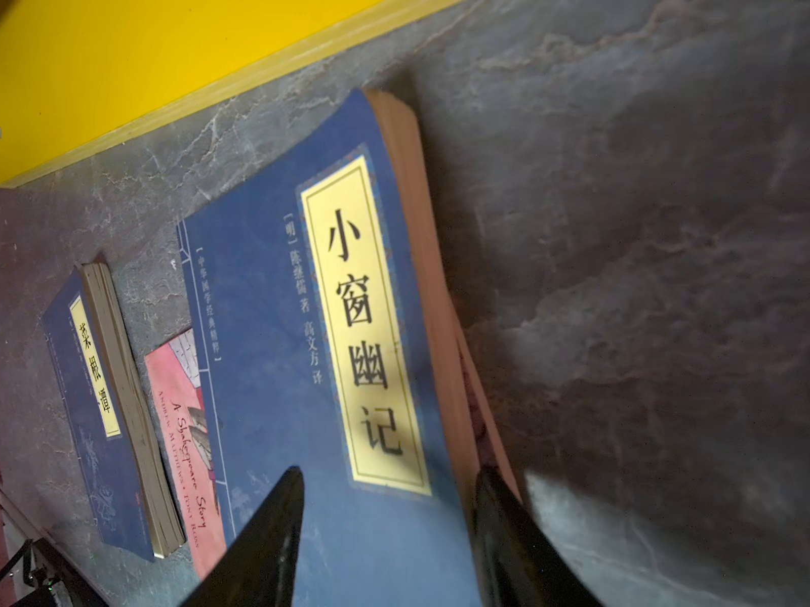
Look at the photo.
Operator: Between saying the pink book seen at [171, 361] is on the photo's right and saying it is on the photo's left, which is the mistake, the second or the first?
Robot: The first
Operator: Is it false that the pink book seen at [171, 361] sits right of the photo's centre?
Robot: Yes
